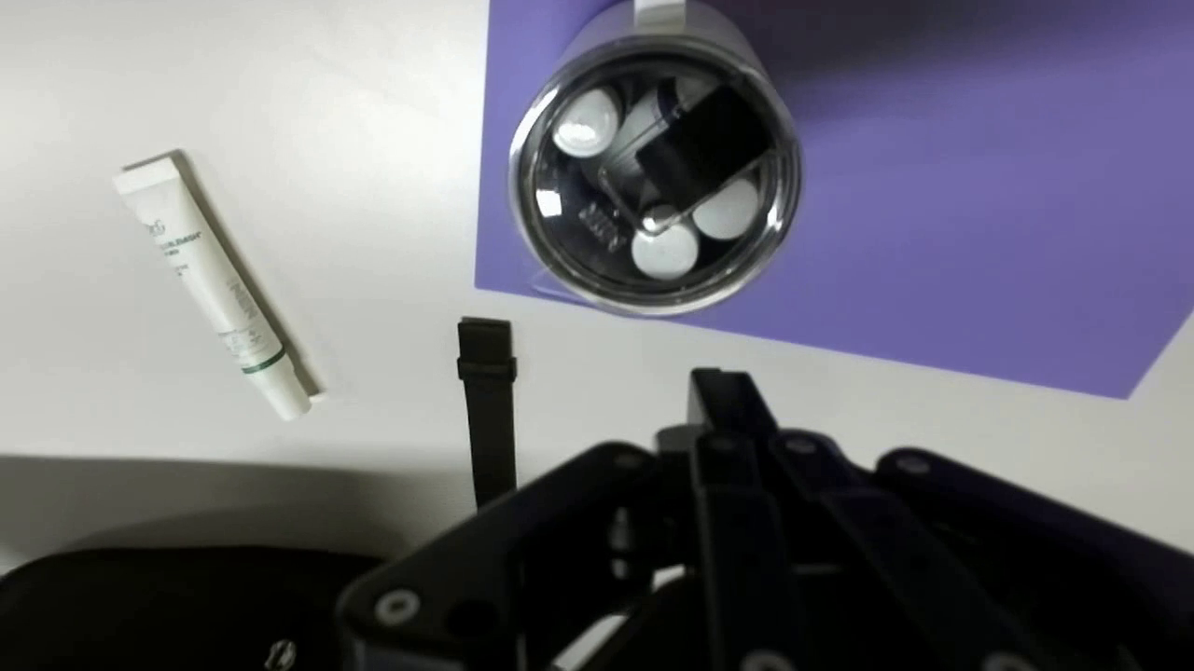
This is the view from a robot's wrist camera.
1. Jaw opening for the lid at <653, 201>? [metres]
About 0.082 m
